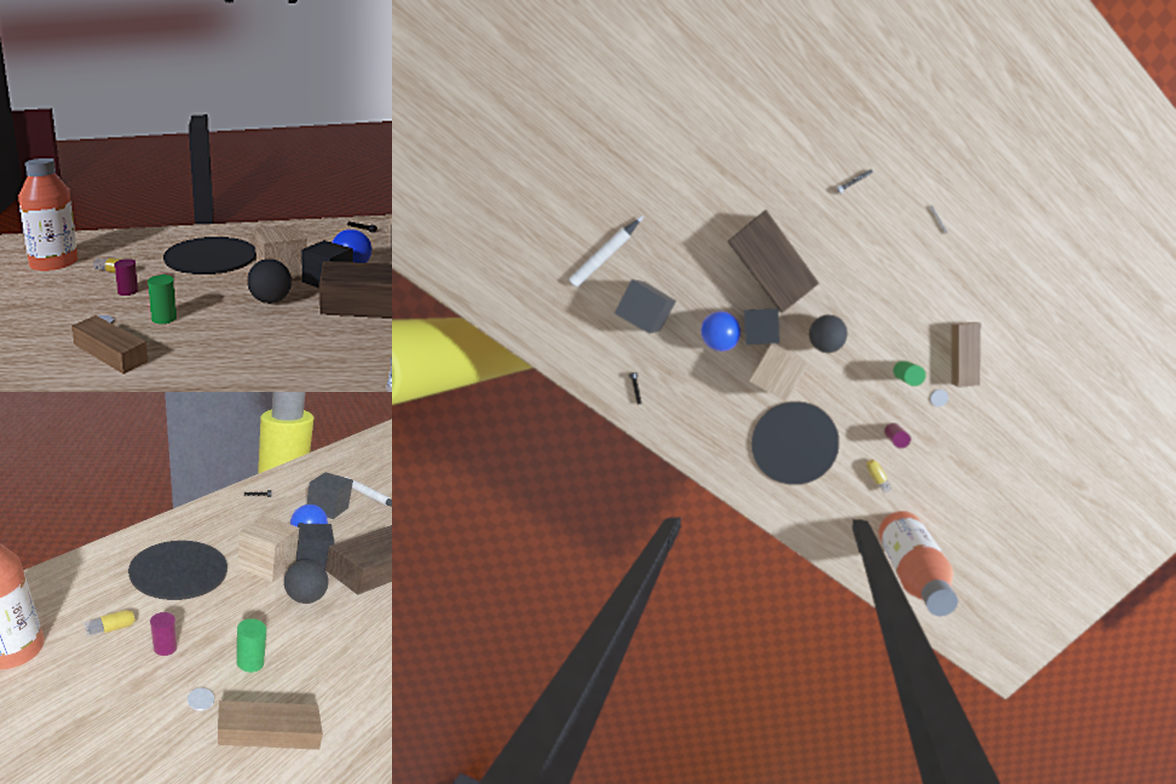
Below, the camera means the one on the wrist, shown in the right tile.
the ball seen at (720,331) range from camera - 14 in
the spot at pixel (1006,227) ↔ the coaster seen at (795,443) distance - 13 in
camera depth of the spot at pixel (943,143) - 14 in
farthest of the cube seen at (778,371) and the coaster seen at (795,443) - the coaster
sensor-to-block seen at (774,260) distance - 14 in
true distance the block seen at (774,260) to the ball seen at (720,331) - 3 in
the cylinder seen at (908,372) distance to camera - 15 in
